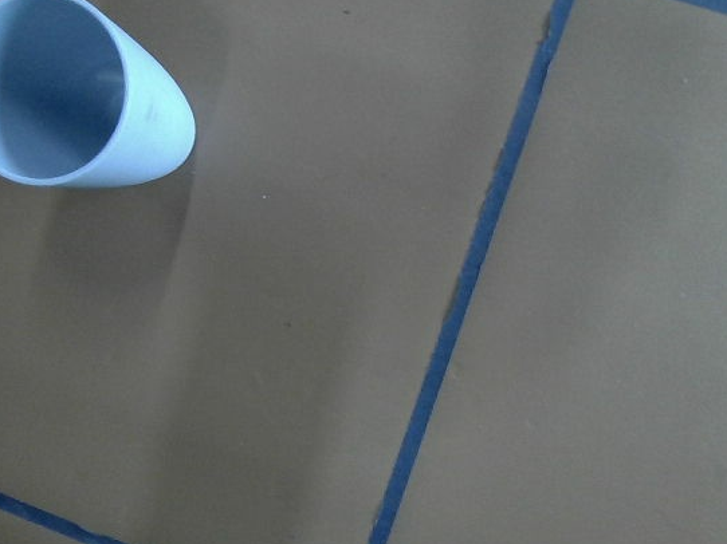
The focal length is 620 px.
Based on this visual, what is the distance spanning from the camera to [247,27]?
343 millimetres

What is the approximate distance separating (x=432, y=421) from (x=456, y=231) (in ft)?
0.350

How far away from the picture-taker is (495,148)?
33.4cm

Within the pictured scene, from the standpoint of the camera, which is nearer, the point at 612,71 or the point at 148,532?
the point at 612,71

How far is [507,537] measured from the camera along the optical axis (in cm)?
34.7

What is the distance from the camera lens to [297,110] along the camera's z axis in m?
0.343

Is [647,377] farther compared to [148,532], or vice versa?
[148,532]

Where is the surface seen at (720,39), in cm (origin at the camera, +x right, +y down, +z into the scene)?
(18.5, -12.1, 32.0)

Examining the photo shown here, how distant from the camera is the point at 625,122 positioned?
32.7 cm

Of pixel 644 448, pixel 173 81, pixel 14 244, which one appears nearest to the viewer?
pixel 173 81

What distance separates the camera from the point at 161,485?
365 millimetres

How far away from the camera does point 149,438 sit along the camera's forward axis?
0.364 metres

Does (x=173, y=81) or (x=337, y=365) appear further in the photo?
(x=337, y=365)

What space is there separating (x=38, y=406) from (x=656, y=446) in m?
0.353

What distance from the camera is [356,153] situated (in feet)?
1.120

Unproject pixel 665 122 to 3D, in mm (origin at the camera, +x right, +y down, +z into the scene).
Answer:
(159, -79, 325)

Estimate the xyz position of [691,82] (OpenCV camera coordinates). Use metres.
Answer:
(0.171, -0.099, 0.322)

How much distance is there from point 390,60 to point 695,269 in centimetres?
19.7

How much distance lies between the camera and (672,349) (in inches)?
13.07

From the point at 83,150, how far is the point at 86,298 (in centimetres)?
8.7

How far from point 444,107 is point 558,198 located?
0.079m

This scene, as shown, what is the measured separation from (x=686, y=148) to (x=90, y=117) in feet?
1.047

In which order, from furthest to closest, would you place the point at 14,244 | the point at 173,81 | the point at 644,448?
the point at 14,244
the point at 644,448
the point at 173,81
